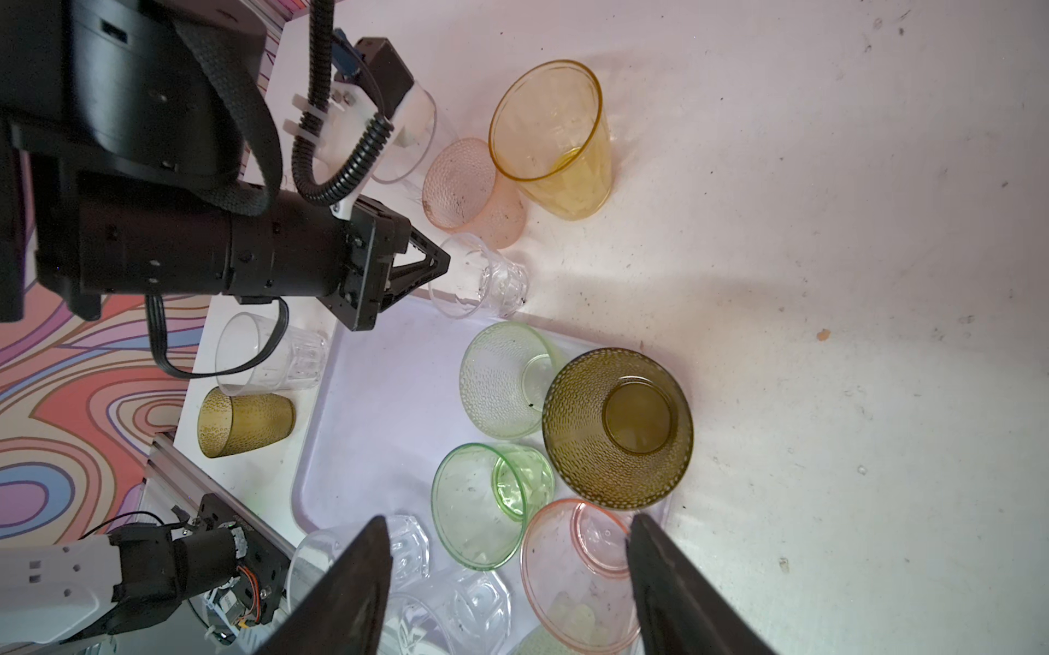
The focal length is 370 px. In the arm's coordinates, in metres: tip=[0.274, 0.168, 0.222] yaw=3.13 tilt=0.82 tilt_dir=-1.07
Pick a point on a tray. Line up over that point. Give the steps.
Tray: at (388, 424)
Spot straight below the gripper: (620, 462)
Error right in the picture ≈ -0.243 m
Error up in the picture ≈ 0.022 m
Picture right, in the arm's axes = (cos(yaw), sin(yaw)) = (cos(3.13), sin(3.13)) = (-1.000, 0.012)
Picture up, in the arm's axes = (-sin(yaw), cos(yaw)) = (-0.012, -1.000)
Move = error right × picture right + error up × picture up = -0.243 × (-1.000, 0.012) + 0.022 × (-0.012, -1.000) = (0.243, -0.025) m
New position = tip + move = (0.274, 0.168) + (0.243, -0.025) = (0.517, 0.143) m
Length of the move = √(0.243² + (-0.025)²) = 0.244 m
Lined up before the move (within 0.02 m)? 0.244 ≥ 0.02, so no
